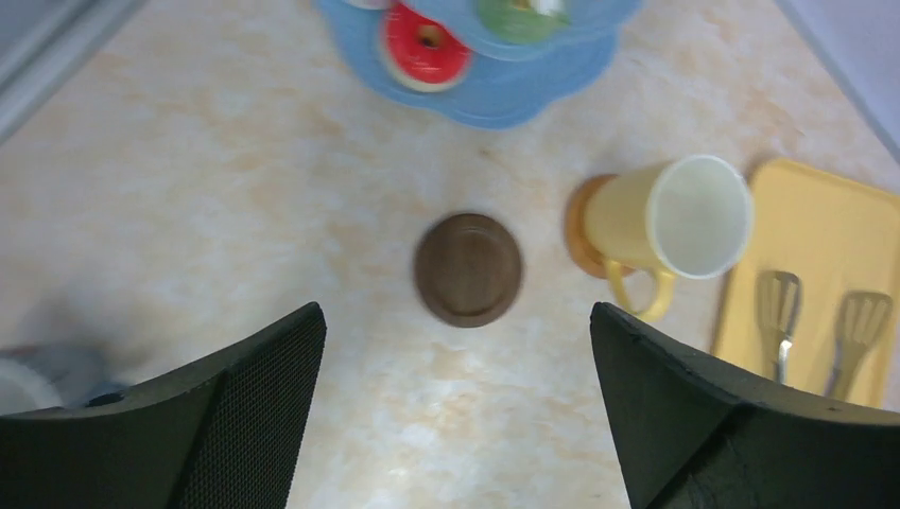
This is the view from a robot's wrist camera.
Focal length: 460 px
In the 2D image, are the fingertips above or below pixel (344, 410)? above
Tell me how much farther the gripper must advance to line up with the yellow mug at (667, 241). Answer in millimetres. 125 millimetres
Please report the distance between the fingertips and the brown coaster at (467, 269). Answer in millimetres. 213 millimetres
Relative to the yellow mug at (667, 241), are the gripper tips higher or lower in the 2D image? lower
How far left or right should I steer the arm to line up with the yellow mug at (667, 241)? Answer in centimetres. right 14.1 centimetres
